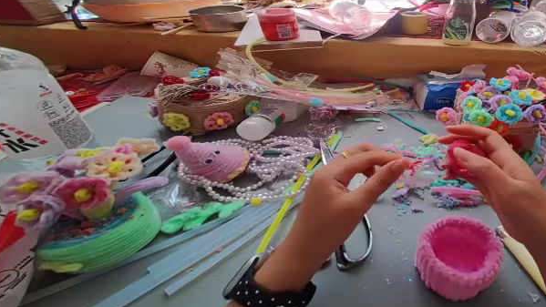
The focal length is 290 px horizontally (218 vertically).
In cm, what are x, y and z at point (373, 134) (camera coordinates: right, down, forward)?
(14.3, -2.7, 45.9)

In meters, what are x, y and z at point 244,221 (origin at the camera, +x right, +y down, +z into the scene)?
(-0.021, 0.087, 0.387)

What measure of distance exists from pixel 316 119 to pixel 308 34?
0.20 metres

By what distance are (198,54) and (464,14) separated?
532 millimetres

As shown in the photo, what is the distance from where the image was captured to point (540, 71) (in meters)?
0.37

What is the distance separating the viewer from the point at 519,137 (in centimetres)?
32.7

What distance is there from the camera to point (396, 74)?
0.50 metres

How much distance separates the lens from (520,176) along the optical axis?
18.1 cm

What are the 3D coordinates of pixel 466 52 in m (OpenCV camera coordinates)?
(0.306, -0.213, 0.398)

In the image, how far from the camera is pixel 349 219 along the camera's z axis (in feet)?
0.74

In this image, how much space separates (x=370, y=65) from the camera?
503 mm

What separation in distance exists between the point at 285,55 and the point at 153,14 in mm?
269

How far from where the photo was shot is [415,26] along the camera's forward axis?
0.47m

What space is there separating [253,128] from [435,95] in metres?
0.29

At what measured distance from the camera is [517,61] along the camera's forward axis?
1.208ft

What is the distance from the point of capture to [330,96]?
47.5 centimetres
